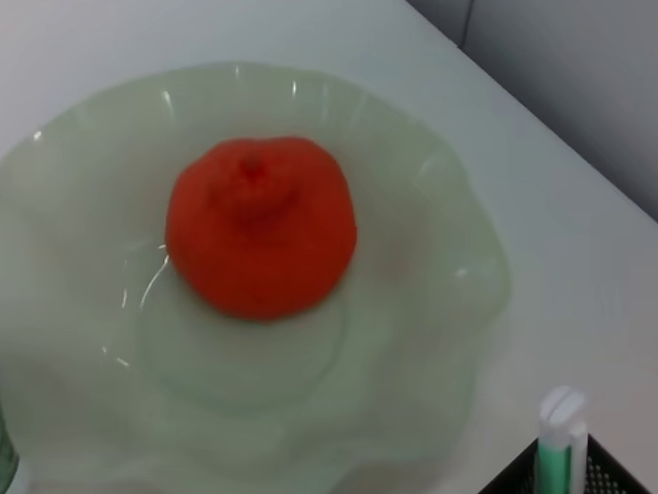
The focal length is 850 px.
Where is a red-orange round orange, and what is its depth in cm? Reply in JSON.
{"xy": [262, 225], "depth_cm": 34.7}
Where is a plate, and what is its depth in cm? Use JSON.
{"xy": [130, 383], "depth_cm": 35.7}
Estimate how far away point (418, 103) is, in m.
0.48
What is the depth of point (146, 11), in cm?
51.2
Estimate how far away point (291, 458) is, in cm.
34.4
